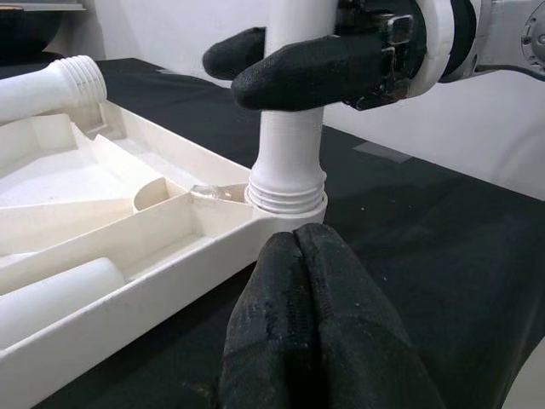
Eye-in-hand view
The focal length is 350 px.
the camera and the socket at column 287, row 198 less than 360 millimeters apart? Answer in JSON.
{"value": true}
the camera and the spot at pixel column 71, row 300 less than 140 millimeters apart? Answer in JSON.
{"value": false}
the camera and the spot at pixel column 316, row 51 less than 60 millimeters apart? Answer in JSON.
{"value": false}
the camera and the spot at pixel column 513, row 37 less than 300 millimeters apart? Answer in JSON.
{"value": true}
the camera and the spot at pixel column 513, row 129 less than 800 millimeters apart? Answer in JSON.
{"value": true}
